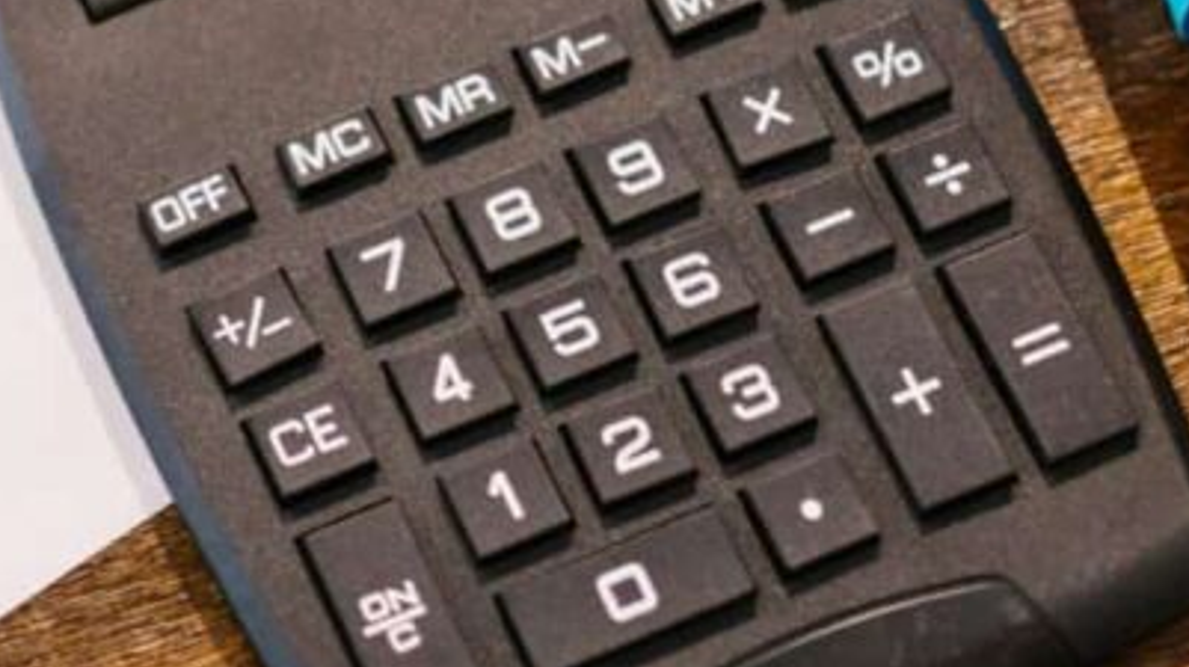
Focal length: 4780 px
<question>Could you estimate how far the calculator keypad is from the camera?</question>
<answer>65.5 cm</answer>
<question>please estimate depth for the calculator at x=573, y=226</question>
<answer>66.1 cm</answer>
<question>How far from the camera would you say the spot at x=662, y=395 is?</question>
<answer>65.2 cm</answer>
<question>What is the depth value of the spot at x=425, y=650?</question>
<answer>64.0 cm</answer>
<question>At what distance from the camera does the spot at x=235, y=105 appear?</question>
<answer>67.8 cm</answer>
